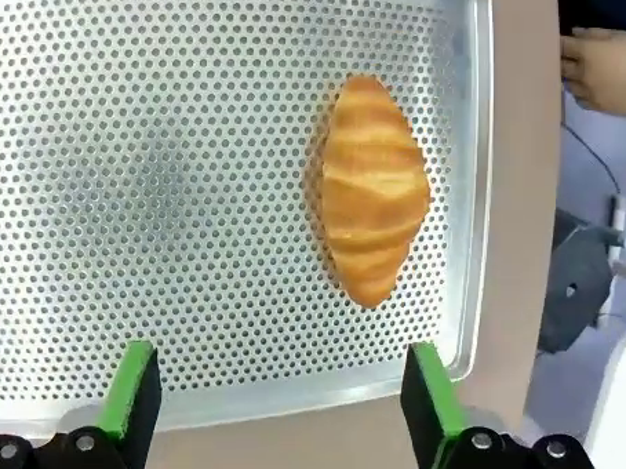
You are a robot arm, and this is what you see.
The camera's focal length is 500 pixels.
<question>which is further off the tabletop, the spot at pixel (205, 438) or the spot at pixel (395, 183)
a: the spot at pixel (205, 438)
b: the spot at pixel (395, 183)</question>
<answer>b: the spot at pixel (395, 183)</answer>
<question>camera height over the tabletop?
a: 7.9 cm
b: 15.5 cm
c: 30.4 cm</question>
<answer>c: 30.4 cm</answer>
